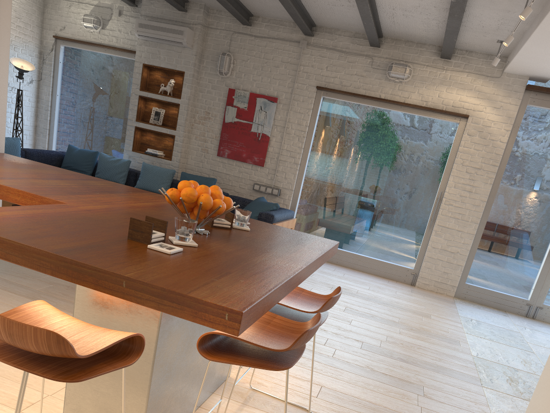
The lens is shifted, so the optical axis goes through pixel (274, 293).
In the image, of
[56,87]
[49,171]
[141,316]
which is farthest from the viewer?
[56,87]

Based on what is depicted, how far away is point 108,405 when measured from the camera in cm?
187

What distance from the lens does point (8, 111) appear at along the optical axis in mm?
7184

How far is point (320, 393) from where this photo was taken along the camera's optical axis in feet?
9.55

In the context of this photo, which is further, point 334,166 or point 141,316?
point 334,166

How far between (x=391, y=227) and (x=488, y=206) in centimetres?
126

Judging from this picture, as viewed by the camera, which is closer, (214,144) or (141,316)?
(141,316)

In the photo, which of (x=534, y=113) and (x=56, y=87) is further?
(x=56, y=87)

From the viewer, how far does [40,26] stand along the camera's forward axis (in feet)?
23.9

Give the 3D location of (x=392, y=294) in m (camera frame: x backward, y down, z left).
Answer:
(-5.85, 0.01, -1.47)

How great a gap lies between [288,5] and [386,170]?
2.39m

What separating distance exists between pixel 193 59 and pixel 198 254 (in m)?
5.83

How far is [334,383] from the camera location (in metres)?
3.09

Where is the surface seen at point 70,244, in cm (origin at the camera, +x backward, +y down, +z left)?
(-150, -16, 66)

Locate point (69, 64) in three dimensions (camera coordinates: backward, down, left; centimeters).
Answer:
(-745, -365, 327)

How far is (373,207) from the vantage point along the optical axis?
260 inches

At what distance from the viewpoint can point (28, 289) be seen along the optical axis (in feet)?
11.4

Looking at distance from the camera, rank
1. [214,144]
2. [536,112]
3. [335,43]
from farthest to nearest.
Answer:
1. [214,144]
2. [335,43]
3. [536,112]

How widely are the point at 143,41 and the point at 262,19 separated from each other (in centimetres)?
177

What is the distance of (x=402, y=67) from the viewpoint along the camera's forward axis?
5887mm

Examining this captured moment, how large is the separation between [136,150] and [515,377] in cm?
605

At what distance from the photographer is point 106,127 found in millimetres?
7504

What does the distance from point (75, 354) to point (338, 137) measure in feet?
19.4
